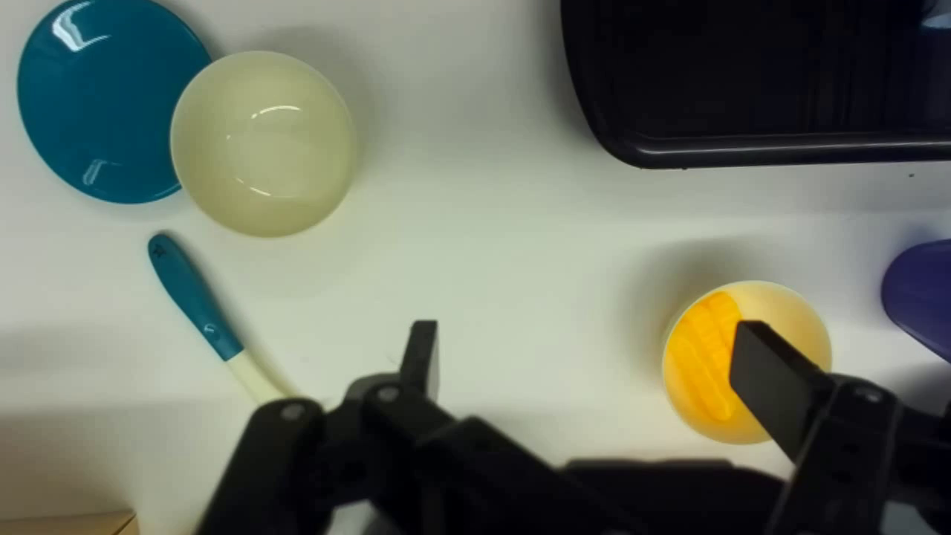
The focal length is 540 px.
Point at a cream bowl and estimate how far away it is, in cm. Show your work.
Position in the image: (263, 145)
Opposite edges: (191, 199), (336, 88)
Size in the image = sqrt((336 - 191)^2 + (199 - 88)^2) = 183 px
Real size: about 8.3 cm
Distance from the camera = focal length * real size / size in the image = 540 * 8.3 / 183 = 24.5 cm
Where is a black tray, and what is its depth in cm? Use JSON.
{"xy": [743, 75], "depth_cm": 27.5}
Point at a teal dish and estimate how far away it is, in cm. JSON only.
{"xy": [104, 97], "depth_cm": 26.9}
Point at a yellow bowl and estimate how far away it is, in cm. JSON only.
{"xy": [787, 307], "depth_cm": 26.3}
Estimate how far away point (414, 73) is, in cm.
27.5
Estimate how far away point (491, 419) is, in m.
0.30
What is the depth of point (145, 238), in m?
0.28
